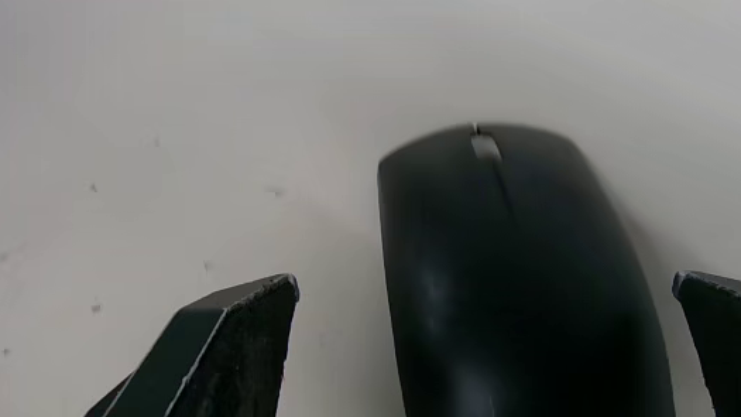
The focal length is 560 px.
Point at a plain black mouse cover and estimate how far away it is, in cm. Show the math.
Location: (532, 359)
Endpoints: (401, 380), (661, 339)
Size in the image = √((661 - 401)² + (380 - 339)²) = 263 px
Physical size ≈ 5.2 cm
Distance = focal length · physical size / size in the image = 560 · 5.2 / 263 = 11.1 cm
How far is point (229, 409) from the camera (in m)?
0.069
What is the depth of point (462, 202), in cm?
12.7
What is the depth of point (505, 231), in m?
0.121
